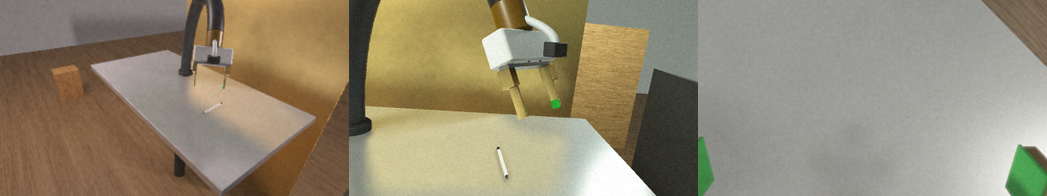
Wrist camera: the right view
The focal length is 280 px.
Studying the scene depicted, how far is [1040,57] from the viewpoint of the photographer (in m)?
1.217

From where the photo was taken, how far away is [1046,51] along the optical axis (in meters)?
1.222

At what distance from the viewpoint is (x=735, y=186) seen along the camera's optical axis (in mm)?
235

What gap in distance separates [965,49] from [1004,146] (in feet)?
0.309

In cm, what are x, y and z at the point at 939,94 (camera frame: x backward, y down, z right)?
(-25.7, -0.3, 6.0)

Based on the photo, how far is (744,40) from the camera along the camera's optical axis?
0.252 m

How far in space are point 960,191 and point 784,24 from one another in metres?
0.217

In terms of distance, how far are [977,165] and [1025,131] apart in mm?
53

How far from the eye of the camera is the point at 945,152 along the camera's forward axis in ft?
0.822

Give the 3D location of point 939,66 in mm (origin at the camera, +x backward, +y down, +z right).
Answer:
(-260, -29, 61)

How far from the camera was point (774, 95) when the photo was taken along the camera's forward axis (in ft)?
0.811

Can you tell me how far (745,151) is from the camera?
0.785 feet

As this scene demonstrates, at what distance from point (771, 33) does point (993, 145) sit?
8.77 inches

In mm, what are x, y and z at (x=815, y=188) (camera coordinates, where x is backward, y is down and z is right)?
(-239, 78, -49)

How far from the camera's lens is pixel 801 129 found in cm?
24.5

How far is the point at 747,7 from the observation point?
0.256 meters
